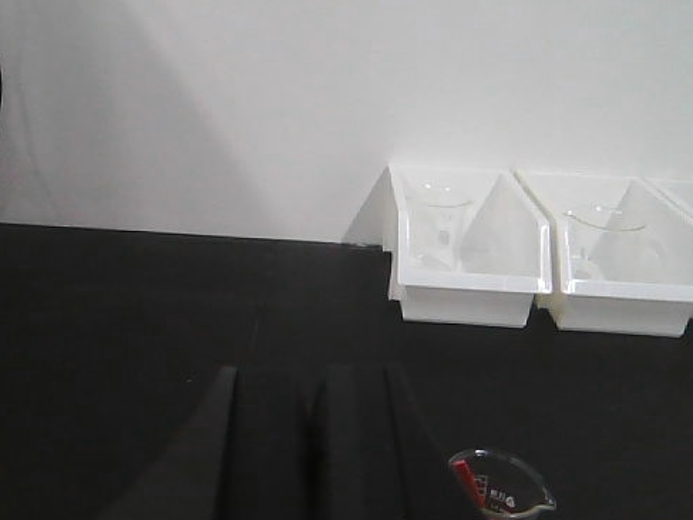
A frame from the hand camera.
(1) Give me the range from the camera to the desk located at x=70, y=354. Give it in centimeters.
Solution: about 63.9 cm
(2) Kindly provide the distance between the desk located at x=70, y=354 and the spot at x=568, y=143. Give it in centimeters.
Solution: about 62.4 cm
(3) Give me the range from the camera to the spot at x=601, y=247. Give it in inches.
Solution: about 29.7 in
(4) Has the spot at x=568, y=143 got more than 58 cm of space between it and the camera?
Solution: yes
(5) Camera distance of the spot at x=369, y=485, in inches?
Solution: about 3.3 in
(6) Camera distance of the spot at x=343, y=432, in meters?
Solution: about 0.095 m
